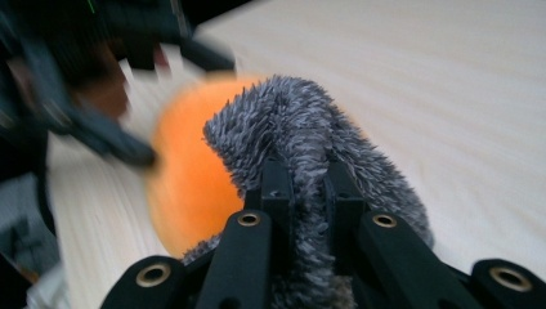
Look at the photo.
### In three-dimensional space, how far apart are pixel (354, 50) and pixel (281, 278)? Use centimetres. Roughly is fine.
Approximately 33cm.

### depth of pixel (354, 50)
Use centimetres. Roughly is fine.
Approximately 35cm.

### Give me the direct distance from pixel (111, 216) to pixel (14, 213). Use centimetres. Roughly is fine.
Approximately 144cm.

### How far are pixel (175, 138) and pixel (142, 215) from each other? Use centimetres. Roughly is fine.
Approximately 12cm.

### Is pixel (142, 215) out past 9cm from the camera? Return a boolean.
True

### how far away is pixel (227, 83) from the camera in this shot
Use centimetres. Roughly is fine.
Approximately 16cm.

